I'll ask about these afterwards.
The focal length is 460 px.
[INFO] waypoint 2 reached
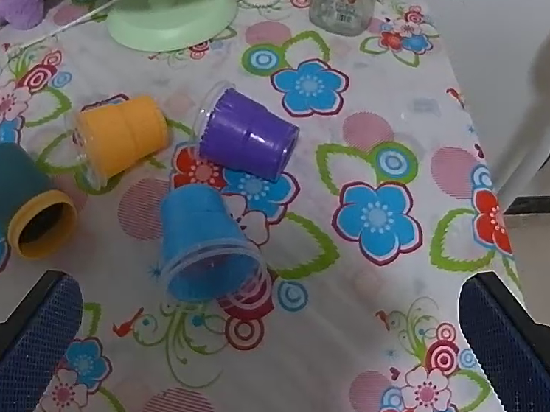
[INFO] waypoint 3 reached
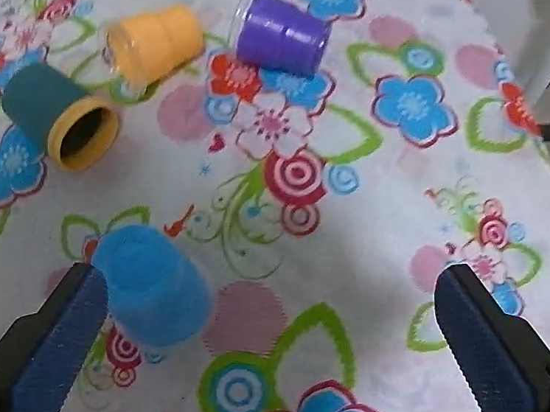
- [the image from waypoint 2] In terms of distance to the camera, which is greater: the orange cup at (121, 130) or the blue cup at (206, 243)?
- the orange cup
